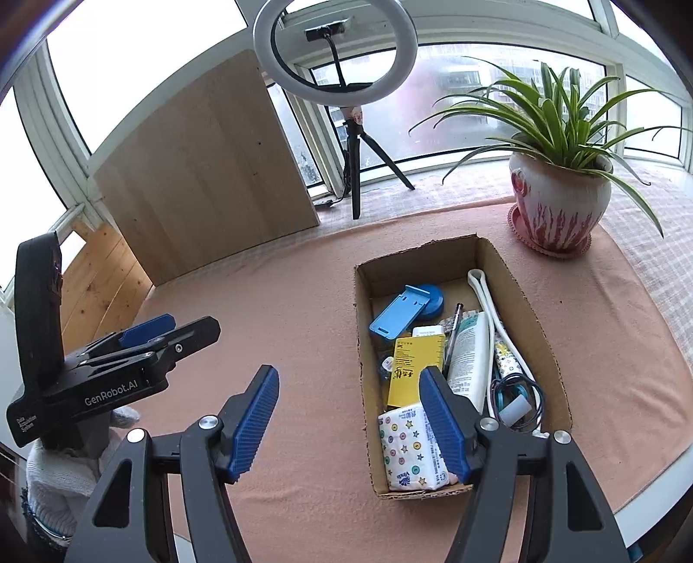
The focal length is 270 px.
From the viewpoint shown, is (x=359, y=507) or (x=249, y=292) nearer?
(x=359, y=507)

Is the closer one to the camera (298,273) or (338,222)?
(298,273)

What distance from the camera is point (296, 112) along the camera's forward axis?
17.74 inches

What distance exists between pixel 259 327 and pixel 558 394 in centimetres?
39.7

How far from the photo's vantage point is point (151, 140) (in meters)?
0.392

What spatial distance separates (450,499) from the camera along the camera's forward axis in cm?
18.4

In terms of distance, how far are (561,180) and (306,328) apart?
0.385 meters

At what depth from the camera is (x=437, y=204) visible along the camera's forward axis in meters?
0.466

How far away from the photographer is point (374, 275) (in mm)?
334

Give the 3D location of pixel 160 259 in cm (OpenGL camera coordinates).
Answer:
(-51.2, 11.2, -59.6)

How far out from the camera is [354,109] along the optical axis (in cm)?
37.2

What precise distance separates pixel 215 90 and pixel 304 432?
594mm

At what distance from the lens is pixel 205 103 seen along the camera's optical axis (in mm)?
360

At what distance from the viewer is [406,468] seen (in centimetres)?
18.1

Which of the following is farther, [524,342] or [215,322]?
[524,342]

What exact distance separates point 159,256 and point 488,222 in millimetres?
773

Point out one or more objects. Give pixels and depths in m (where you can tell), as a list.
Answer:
- ring light (336, 52)
- tissue pack (407, 451): 0.186 m
- potted plant (559, 191): 0.219 m
- yellow packet (414, 364): 0.247 m
- peach cloth (303, 303): 0.404 m
- blue stand (396, 316): 0.297 m

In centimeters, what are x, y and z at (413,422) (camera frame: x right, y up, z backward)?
(5.2, -9.6, -19.1)
